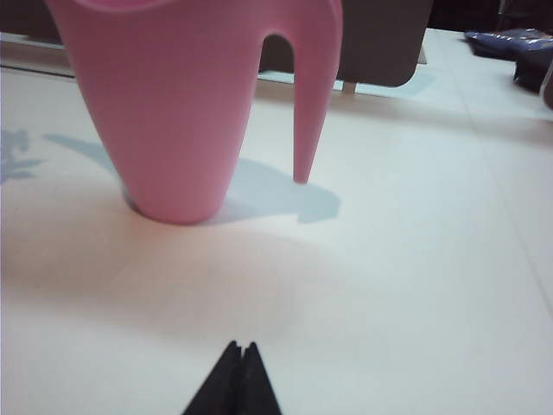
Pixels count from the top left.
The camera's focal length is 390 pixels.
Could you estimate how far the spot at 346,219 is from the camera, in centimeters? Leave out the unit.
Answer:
38.9
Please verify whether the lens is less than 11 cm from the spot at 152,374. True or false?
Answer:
false
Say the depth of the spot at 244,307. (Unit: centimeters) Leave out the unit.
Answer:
29.0
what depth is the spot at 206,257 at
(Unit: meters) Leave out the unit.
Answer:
0.331
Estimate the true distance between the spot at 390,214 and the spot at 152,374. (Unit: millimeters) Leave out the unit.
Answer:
265
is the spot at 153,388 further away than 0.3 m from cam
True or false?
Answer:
false
